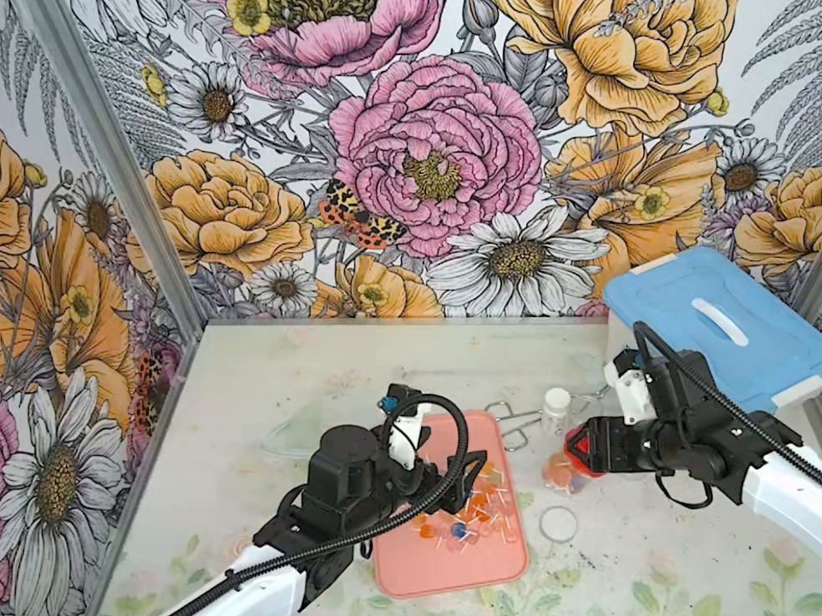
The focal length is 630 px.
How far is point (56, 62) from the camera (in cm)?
85.4
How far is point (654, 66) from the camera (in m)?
0.91
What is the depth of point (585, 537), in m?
0.95
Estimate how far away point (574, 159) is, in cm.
102.6
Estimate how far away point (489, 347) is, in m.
1.22
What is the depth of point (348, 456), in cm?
62.0
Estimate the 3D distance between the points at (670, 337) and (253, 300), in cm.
78.8
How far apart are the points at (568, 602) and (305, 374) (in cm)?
60.9
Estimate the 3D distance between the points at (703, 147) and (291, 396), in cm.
80.6
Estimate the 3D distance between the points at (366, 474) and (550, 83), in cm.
64.7
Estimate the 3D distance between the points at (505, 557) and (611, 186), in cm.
62.4
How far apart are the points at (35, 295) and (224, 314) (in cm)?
44.8
